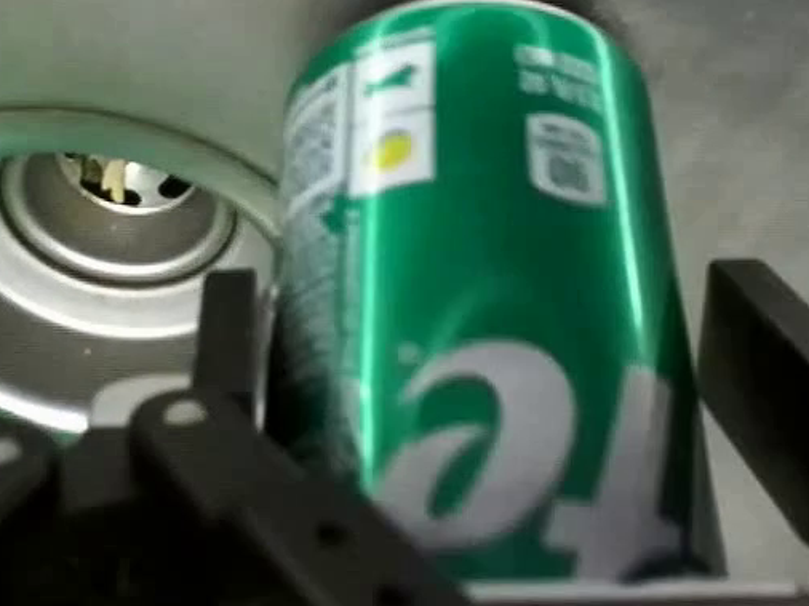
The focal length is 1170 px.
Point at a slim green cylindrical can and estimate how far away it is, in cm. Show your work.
Position in the image: (490, 279)
Edge pixels: (277, 333), (675, 269)
Apparent size = √((675 − 277)² + (333 − 269)²) = 403 px
Physical size ≈ 5.2 cm
Depth = focal length × physical size / apparent size = 1170 × 5.2 / 403 = 15.1 cm
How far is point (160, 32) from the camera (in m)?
0.193
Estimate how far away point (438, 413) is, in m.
0.135
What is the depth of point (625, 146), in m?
0.157
